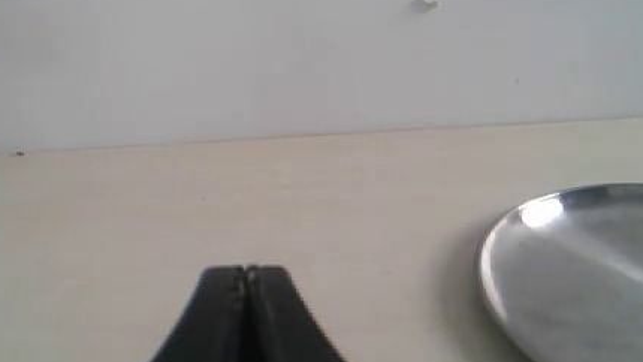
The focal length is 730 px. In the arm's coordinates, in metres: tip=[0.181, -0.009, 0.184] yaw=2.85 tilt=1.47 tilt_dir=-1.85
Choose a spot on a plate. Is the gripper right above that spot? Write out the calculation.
Plate: pixel (618, 299)
Spot straight below the gripper: below the image
Error right in the image ≈ 0.212 m
Error up in the image ≈ 0.263 m
Image right, in the arm's axes = (cos(yaw), sin(yaw)) = (cos(2.85), sin(2.85)) = (-0.958, 0.287)
Image up, in the arm's axes = (-sin(yaw), cos(yaw)) = (-0.287, -0.958)
Move = error right × image right + error up × image up = 0.212 × (-0.958, 0.287) + 0.263 × (-0.287, -0.958) = (-0.279, -0.191) m
New position = tip + move = (0.181, -0.009) + (-0.279, -0.191) = (-0.098, -0.200) m
Length of the move = √((-0.279)² + (-0.191)²) = 0.338 m
Lined up (within 0.02 m)? 0.338 ≥ 0.02, so no
